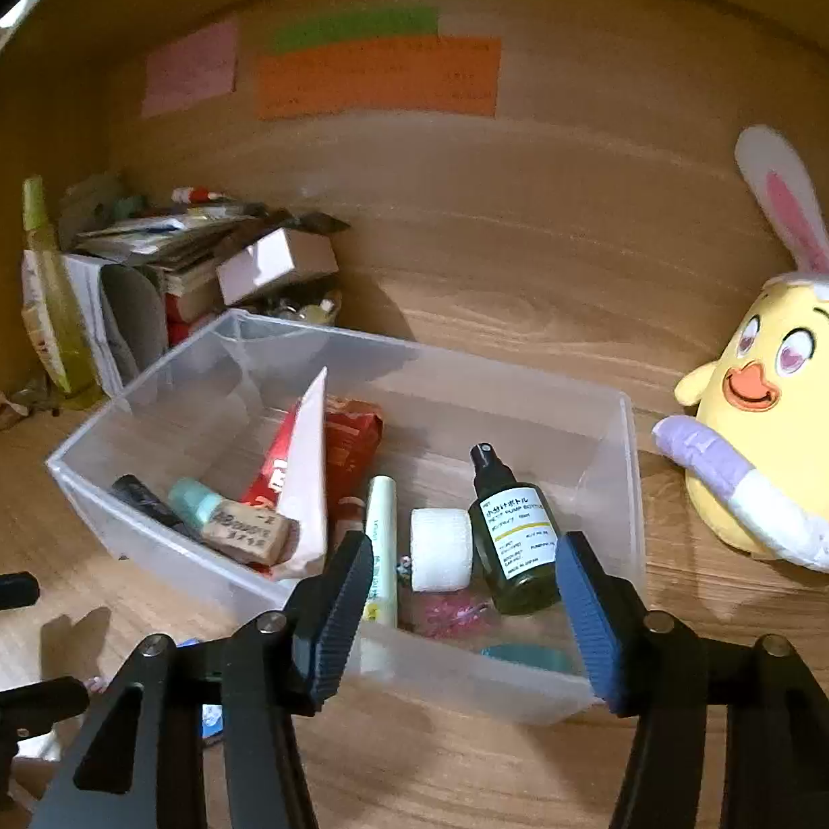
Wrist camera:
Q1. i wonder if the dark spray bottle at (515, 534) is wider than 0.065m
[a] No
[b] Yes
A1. [a] No

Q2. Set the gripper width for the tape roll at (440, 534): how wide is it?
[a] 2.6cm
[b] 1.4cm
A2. [a] 2.6cm

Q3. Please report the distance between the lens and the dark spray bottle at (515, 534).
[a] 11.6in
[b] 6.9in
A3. [b] 6.9in

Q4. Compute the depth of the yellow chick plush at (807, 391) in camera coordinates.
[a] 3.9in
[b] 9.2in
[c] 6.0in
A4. [c] 6.0in

